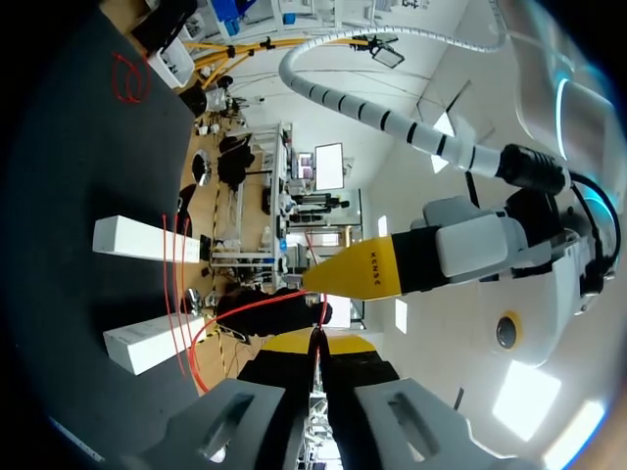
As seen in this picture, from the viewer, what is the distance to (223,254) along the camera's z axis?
6.589 ft

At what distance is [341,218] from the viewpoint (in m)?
6.01

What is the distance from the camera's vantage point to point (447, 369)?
5.698ft

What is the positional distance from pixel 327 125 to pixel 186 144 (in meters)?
3.05

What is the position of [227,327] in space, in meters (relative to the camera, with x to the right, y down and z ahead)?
(-0.676, 0.655, 1.334)

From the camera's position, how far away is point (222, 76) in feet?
4.32

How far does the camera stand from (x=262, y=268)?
11.001ft

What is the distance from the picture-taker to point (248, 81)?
1.89 m

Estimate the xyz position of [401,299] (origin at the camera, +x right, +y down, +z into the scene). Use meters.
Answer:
(1.570, 1.131, 3.595)

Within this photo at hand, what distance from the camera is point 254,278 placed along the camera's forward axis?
2.99 metres

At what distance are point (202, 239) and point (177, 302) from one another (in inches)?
60.31

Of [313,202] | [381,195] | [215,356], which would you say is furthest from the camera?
[381,195]

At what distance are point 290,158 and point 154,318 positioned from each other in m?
2.37

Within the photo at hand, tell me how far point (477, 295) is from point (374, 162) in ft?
12.41

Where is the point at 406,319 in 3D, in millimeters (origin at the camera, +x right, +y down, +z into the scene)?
(1568, 1435, 3270)

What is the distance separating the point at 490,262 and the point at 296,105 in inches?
123.61

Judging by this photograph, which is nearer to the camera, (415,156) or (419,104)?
(419,104)

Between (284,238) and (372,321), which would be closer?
(284,238)

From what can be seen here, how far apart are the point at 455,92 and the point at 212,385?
13.239 ft

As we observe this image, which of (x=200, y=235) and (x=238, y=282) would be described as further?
(x=238, y=282)

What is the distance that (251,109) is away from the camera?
2.47 meters

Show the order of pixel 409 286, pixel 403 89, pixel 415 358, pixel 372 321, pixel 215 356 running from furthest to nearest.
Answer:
1. pixel 372 321
2. pixel 415 358
3. pixel 403 89
4. pixel 215 356
5. pixel 409 286

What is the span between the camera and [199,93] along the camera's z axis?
1175 mm
